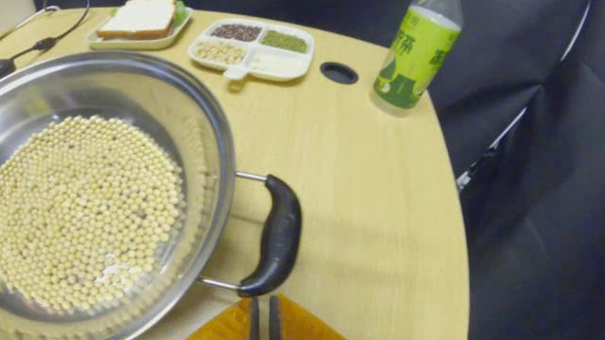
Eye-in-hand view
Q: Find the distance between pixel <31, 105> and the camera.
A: Roughly 7.8 inches.
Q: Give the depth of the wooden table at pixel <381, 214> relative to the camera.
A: Roughly 10.9 inches.
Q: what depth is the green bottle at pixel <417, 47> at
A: Roughly 11.9 inches.
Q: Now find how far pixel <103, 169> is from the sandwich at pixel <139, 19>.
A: Roughly 12.2 inches.
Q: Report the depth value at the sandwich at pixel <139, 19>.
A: Roughly 14.3 inches.
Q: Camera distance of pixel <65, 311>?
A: Roughly 5.3 inches.
